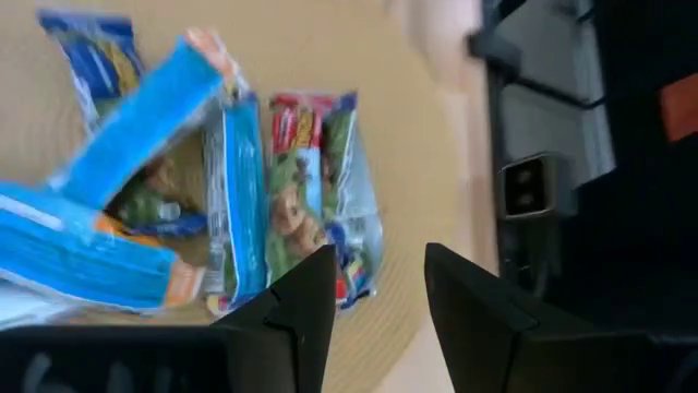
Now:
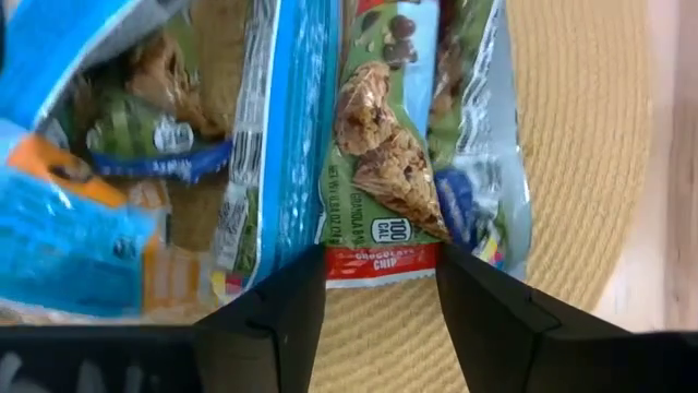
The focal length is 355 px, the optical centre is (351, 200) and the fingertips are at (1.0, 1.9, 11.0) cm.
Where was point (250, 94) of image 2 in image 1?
[215, 190]
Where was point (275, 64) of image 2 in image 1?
[228, 173]
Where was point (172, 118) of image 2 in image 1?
[168, 200]
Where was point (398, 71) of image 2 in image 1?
[302, 185]
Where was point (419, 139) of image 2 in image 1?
[318, 219]
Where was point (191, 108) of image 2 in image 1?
[177, 194]
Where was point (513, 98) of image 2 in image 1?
[369, 180]
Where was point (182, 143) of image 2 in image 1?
[174, 214]
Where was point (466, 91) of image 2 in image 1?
[338, 179]
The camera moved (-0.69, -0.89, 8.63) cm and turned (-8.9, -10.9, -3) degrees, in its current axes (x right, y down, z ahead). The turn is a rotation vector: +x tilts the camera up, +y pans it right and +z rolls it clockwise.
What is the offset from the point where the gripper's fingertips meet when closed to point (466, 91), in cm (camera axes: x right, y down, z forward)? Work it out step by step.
In image 1: (338, 179)
Lens distortion: small
With the camera's turn undone = (338, 179) rotated by (8.9, 10.9, 3) degrees = (409, 123)
Disparity in x = 409 - 466 = -57 px
Pixels from centre = 409 - 351 = 58 px
Depth = (focal length * move right - pixels from centre * move ahead) / disparity = (355 * (-0.69) - 58 * 8.63) / (-57) = (-244.95 - 500.54) / (-57) = -745.49 / (-57) = 13.1 cm
Right of the camera = (x - centre x) * depth / focal length = (466 - 351) * 13.1 / 355 = 4.2 cm
Down from the camera = (y - centre y) * depth / focal length = (91 - 200) * 13.1 / 355 = -4.0 cm
From the fingertips = (right, down, depth) - fingertips = (4.2, -4.0, 13.1) - (1.0, 1.9, 11.0) = (3.2, -5.9, 2.1) cm
Is that point where the fingertips would close? no
